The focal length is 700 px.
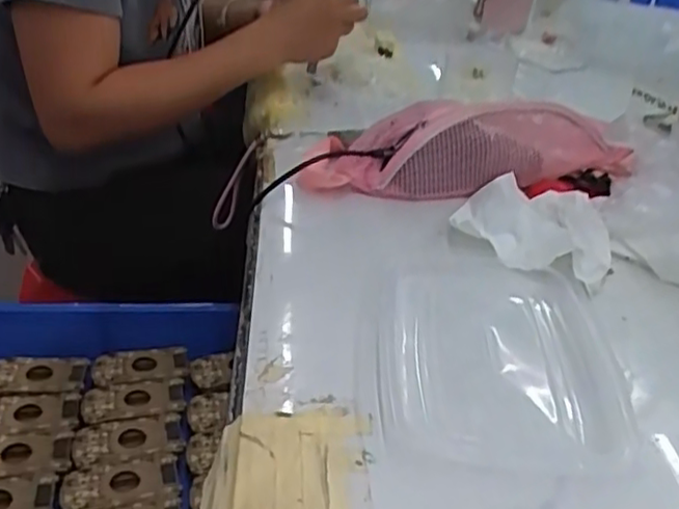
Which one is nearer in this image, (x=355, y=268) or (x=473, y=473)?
(x=473, y=473)

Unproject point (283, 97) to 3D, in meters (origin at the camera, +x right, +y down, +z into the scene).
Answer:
(-0.068, -0.192, 0.854)

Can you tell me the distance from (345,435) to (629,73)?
0.957 metres

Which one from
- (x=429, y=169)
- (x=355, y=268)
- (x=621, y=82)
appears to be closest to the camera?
(x=355, y=268)

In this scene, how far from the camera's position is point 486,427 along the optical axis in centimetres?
40.8

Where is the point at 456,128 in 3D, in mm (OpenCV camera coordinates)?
(108, -116, 643)

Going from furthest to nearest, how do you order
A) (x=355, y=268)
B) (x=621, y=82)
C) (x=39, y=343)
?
(x=621, y=82) → (x=39, y=343) → (x=355, y=268)

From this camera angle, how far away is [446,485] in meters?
0.373

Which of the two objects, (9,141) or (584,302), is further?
(9,141)

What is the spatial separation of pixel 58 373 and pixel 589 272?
515mm

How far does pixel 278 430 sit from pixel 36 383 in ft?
1.298

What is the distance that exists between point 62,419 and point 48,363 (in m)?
0.080

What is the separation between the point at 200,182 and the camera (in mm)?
858

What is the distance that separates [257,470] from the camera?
371 millimetres

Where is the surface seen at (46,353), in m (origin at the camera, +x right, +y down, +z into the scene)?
(-0.306, 0.103, 0.728)

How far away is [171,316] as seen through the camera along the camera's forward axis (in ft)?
2.433

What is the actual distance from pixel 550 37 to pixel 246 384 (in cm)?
110.5

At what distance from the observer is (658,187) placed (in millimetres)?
570

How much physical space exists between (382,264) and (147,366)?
1.055 ft

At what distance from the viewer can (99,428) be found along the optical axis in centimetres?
65.4

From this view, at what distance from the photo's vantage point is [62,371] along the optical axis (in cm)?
70.8

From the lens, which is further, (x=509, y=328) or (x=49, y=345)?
(x=49, y=345)

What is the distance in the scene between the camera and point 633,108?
0.915 m
